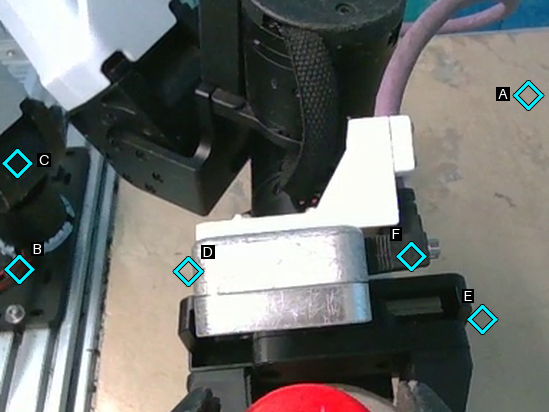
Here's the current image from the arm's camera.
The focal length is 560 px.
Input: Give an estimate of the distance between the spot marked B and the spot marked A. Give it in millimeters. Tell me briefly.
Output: Just about 546 millimetres.
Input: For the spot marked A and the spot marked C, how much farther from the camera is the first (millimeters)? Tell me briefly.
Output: Just about 187 millimetres.
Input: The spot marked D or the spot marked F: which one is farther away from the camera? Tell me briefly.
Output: The spot marked D.
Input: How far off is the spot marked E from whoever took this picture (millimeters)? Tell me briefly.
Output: About 449 millimetres.
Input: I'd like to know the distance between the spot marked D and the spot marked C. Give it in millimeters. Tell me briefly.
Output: Somewhere around 160 millimetres.
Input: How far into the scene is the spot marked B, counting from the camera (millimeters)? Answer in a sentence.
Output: The spot marked B sits about 486 millimetres away.
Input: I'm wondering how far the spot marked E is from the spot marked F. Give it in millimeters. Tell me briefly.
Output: Estimated: 350 millimetres.
